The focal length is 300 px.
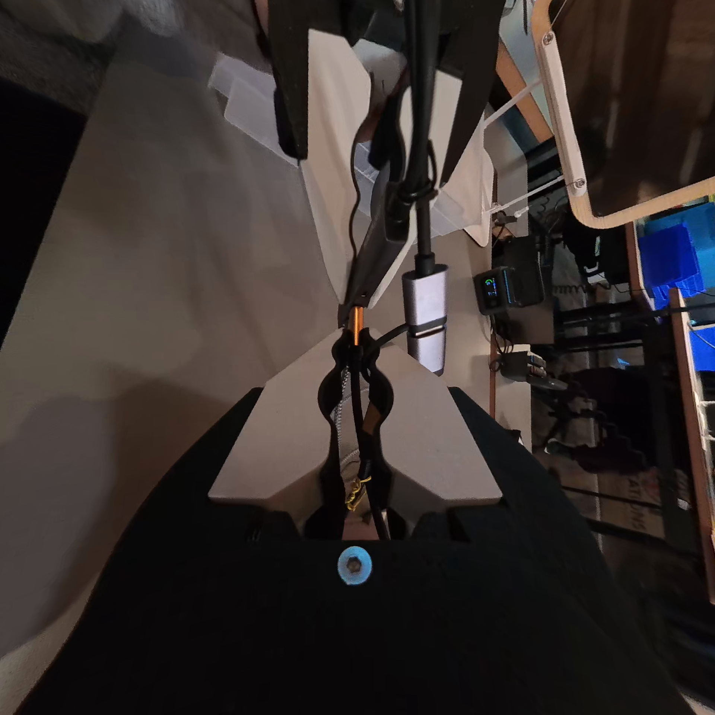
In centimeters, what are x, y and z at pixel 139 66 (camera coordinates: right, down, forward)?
(-17.2, -23.1, 23.7)

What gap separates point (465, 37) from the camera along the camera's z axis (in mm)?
119

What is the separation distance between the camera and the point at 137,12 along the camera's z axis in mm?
176

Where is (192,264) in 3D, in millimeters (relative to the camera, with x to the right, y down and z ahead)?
(-136, -77, 248)

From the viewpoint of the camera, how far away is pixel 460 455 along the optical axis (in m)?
0.074

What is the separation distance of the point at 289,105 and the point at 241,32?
0.387ft

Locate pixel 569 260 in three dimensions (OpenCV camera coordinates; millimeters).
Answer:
(2059, -945, 2912)

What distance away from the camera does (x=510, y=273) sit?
0.525m

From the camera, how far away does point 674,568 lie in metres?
2.627

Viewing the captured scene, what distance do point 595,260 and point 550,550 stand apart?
2.765 meters

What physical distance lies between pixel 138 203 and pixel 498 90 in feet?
2.773

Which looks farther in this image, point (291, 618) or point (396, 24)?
point (396, 24)

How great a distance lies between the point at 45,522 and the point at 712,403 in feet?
6.235

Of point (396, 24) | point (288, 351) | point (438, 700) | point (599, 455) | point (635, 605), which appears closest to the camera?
point (438, 700)

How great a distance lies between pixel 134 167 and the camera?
229mm

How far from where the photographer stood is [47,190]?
0.234 meters

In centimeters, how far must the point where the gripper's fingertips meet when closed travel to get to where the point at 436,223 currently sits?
28.8

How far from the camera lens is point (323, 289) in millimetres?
330

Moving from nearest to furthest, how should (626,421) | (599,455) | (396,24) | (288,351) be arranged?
(396,24), (288,351), (626,421), (599,455)

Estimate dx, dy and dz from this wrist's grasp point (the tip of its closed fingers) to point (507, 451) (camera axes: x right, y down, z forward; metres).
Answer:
(0.038, 0.037, -0.079)

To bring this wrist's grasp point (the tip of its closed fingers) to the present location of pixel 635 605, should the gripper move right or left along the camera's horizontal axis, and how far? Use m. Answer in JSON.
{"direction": "right", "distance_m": 2.547}

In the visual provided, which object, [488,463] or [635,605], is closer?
[488,463]

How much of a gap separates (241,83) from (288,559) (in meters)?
0.324

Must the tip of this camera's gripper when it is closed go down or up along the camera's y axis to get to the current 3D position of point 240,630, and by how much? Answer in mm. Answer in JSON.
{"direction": "down", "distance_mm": 53}

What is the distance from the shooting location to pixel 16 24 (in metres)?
0.653

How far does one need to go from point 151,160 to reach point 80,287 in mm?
116
